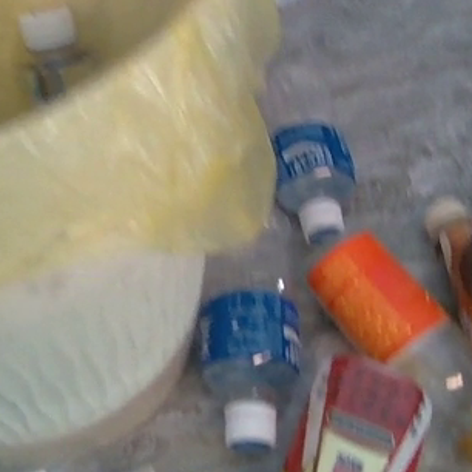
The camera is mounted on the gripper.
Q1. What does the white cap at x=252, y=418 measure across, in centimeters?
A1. ~3 cm

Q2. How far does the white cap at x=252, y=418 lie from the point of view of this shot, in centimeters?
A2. ~35 cm

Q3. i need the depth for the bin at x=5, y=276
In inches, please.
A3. ~8 in

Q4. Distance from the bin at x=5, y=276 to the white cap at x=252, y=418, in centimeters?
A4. ~21 cm

